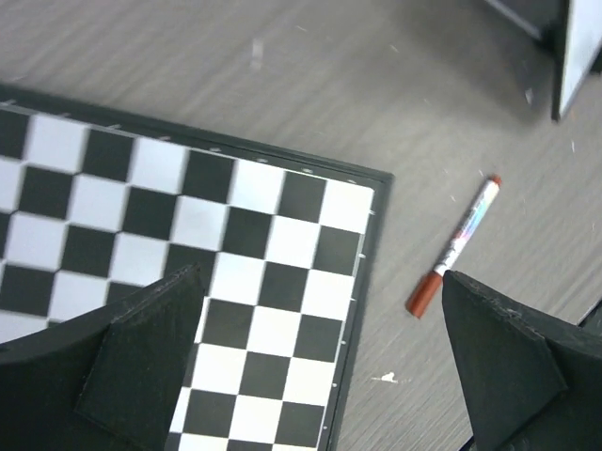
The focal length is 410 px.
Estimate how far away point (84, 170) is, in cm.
29.1
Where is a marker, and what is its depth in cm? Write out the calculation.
Position in the image: (429, 286)
Endpoints: (411, 313), (498, 176)
Span in pixels = sqrt((498 - 411)**2 + (313 - 176)**2) = 162 px
Physical span ~ 14.2 cm
Distance from the camera = focal length * physical span / span in pixels = 410 * 14.2 / 162 = 35.9 cm
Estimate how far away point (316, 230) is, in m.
0.32
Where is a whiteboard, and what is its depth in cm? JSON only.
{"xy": [598, 23], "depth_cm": 30.2}
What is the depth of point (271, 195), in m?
0.31
